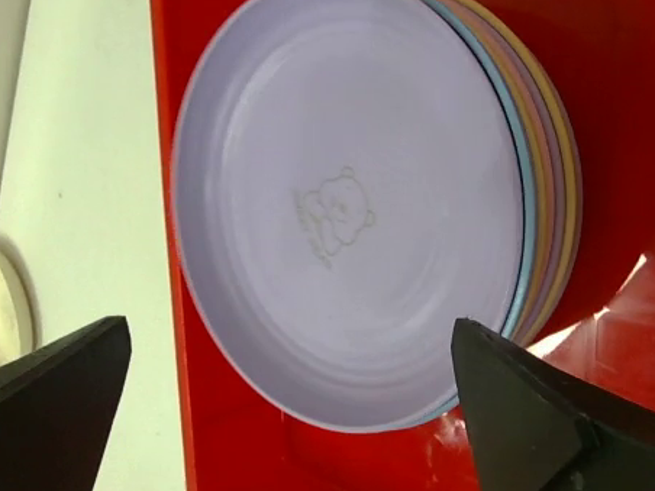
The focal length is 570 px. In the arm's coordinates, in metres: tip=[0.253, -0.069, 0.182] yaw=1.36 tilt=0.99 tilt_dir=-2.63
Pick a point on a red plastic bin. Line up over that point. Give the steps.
Red plastic bin: pixel (633, 7)
Where the gripper would land: (468, 276)
Error right in the picture: about 0.026 m
Error up in the picture: about 0.102 m
Picture right, in the arm's axes = (cos(yaw), sin(yaw)) = (cos(1.36), sin(1.36)) = (0.209, 0.978)
Picture up, in the arm's axes = (-sin(yaw), cos(yaw)) = (-0.978, 0.209)
Move = error right * picture right + error up * picture up = 0.026 * (0.209, 0.978) + 0.102 * (-0.978, 0.209) = (-0.094, 0.047) m
New position = tip + move = (0.253, -0.069) + (-0.094, 0.047) = (0.159, -0.022) m
Length of the move = sqrt((-0.094)^2 + 0.047^2) = 0.105 m
Lined up before moving (within 0.02 m)? 0.105 >= 0.02, so no
